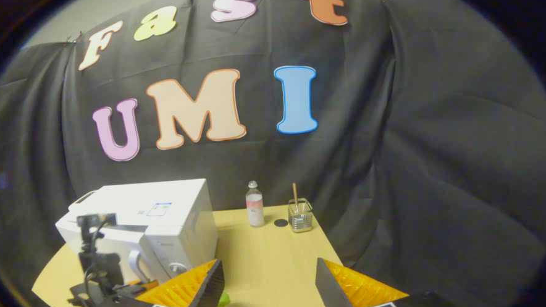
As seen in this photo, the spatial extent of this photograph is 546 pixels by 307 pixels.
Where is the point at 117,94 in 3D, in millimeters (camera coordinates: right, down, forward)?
(-662, -330, 621)

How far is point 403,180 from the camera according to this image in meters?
0.70

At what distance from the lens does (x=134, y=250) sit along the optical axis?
262 millimetres

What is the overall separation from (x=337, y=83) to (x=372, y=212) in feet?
2.34

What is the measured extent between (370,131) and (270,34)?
1.983 feet

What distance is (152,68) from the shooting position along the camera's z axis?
615 mm

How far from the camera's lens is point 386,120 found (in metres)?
0.76

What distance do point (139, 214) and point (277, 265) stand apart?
16.38 inches

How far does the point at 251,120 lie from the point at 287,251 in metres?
0.54

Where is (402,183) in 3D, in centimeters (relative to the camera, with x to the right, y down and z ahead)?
(55.5, 12.4, 70.6)

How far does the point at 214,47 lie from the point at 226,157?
0.51 meters

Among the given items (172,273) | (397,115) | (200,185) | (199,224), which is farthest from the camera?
(397,115)

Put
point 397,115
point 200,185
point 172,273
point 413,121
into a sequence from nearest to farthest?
1. point 172,273
2. point 200,185
3. point 413,121
4. point 397,115

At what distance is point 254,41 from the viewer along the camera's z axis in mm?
632

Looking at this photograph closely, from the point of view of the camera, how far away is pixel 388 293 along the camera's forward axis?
0.07 meters

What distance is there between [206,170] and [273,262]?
471mm

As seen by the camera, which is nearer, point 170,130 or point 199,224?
point 199,224

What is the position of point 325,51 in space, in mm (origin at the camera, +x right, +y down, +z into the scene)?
(201, -462, 660)

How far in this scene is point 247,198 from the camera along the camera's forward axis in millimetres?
684

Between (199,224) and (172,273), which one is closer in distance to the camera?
(172,273)

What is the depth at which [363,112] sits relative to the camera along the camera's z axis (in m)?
0.75

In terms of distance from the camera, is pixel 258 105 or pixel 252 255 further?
pixel 258 105

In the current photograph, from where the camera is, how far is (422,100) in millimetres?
565
